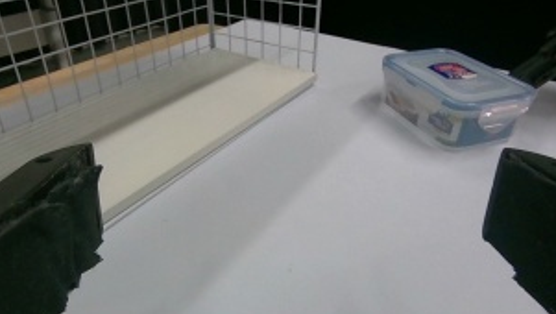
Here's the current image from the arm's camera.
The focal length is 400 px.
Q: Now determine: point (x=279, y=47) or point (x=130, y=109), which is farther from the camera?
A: Point (x=279, y=47)
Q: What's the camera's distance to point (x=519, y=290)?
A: 24.1 centimeters
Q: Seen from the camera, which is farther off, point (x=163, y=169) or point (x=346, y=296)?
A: Point (x=163, y=169)
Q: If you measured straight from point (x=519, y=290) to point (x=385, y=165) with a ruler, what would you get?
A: 13.4 centimeters
